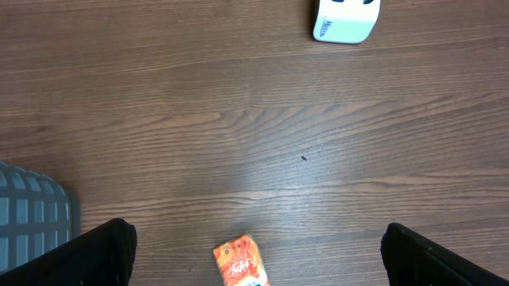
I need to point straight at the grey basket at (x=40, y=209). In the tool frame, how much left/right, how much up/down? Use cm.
21.9 centimeters to the left, 10.2 centimeters down
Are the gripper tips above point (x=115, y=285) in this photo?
yes
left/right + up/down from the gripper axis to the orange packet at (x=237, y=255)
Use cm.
2.3 centimeters to the left, 19.5 centimeters down
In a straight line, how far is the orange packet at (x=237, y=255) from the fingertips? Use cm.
about 25.1 centimeters
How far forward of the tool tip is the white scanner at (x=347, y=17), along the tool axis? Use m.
about 0.355 meters
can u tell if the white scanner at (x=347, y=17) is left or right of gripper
right
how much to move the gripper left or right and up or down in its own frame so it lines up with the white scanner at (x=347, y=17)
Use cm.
13.5 centimeters to the right, 7.4 centimeters up
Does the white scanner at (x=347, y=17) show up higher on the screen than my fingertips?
yes
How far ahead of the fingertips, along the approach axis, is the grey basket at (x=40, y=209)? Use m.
about 0.133 meters
